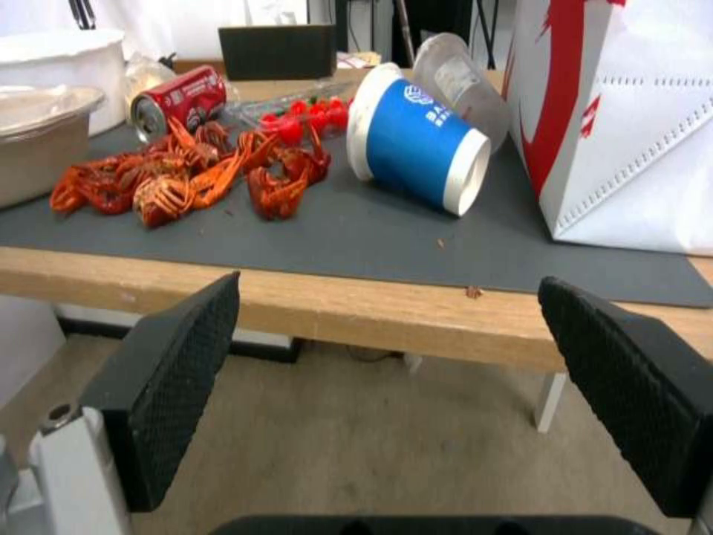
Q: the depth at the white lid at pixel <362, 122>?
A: Around 33.7 cm.
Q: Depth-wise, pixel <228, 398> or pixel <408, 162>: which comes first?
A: Pixel <408, 162>.
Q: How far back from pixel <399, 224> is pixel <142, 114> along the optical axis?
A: Around 14.0 cm.
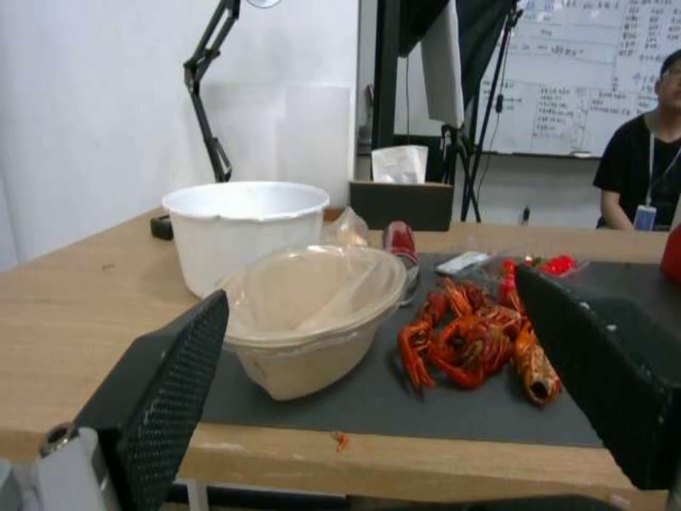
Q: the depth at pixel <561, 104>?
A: Around 253.3 cm.
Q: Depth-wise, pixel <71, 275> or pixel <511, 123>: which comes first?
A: Pixel <71, 275>.
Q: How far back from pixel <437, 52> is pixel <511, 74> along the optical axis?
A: Around 109.0 cm.
